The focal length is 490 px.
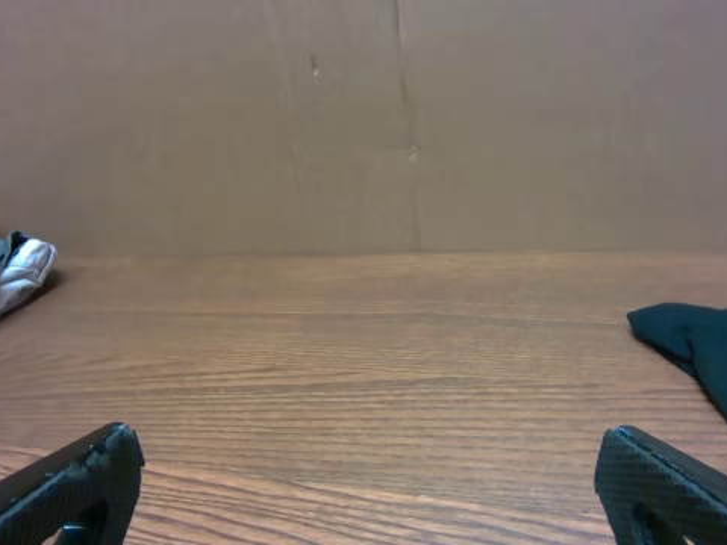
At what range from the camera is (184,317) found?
0.560 m

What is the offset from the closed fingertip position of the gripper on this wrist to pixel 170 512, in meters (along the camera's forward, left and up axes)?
(0.222, 0.125, -0.121)

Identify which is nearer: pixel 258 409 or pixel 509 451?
pixel 509 451

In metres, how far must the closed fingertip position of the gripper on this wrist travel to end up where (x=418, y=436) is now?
0.273

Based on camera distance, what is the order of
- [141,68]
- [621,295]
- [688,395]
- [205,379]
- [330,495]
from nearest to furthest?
[330,495], [688,395], [205,379], [621,295], [141,68]

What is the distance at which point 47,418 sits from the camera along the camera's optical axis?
420mm

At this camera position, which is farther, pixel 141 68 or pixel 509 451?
pixel 141 68

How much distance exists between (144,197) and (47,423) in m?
0.370

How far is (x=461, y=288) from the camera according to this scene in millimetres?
542

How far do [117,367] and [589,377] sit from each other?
1.413 feet

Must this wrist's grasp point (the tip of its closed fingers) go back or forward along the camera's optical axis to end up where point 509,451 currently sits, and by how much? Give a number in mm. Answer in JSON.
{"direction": "forward", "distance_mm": 234}

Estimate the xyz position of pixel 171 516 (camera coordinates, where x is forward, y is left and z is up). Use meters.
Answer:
(0.314, 0.123, -0.157)

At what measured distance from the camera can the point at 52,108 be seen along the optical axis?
0.660 metres

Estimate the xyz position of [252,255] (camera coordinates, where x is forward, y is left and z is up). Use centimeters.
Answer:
(70.5, 15.9, 2.5)

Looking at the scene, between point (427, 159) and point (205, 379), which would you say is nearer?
point (205, 379)

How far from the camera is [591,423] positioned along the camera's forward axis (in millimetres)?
342

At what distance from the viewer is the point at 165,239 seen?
2.389ft

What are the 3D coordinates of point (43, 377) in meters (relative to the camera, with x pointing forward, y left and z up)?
(0.481, 0.314, -0.103)

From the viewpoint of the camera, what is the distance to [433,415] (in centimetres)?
36.9

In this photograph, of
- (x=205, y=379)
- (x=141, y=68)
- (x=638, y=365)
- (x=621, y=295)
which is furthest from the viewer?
(x=141, y=68)

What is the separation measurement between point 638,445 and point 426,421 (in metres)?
0.293

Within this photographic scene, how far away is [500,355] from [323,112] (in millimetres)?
347

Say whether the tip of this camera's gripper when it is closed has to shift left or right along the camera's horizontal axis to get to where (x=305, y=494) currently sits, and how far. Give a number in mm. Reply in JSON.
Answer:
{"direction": "left", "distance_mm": 38}

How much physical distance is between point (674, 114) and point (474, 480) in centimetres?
43.0

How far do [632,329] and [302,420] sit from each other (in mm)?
292

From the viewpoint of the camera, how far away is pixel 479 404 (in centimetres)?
37.3

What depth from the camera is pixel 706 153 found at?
20.02 inches
